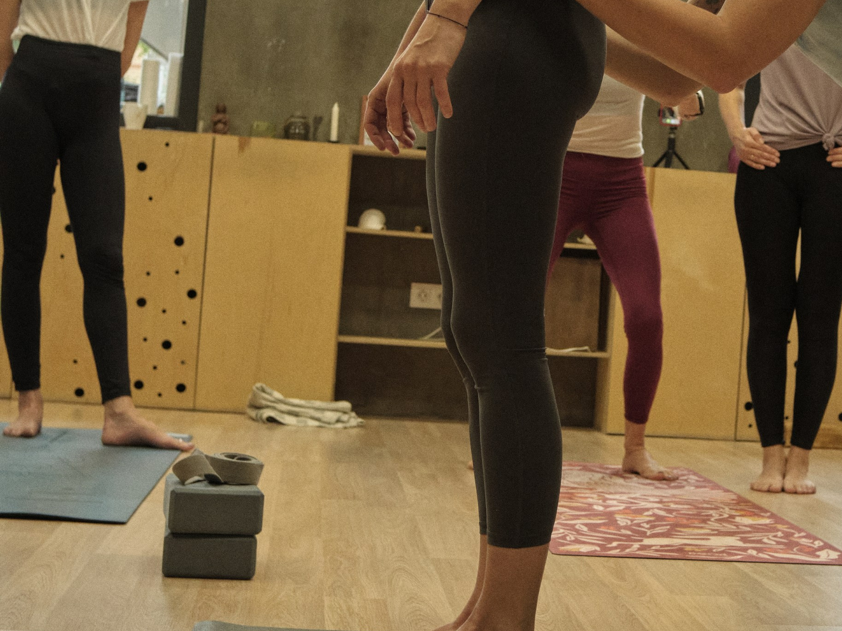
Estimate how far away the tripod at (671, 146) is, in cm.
684.4
